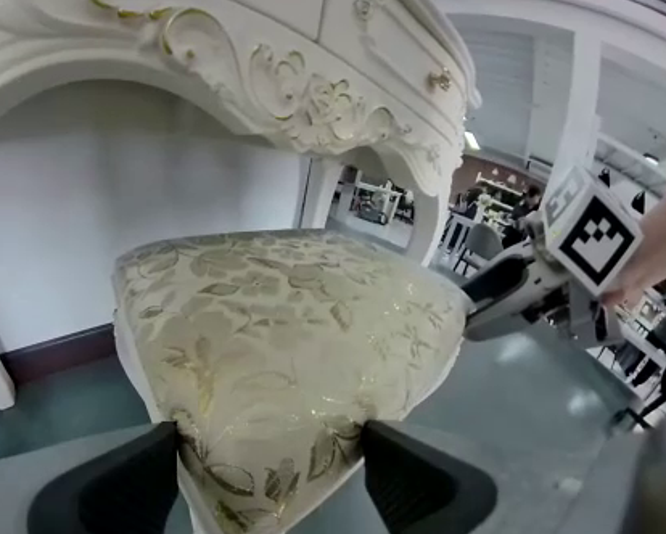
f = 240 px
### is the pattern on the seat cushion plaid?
No, it's floral.

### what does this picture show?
A close view of a cream upholstered seat between two black gripper fingers, with a carved white table behind it and another gripper off to the right.

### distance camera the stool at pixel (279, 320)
I'd estimate 10.6 cm.

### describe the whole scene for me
A cream seat with a floral pattern sits between the black gripper fingers, in front of an ornate white table with carved trim and drawers. On the right, a hand is by a second gripper carrying a white cube with black-and-white markers. Behind it is a larger room with chairs, white posts and some people.

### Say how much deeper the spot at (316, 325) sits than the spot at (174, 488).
Just about 6.0 cm.

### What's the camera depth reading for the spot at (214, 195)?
The camera is 55.7 cm from the spot at (214, 195).

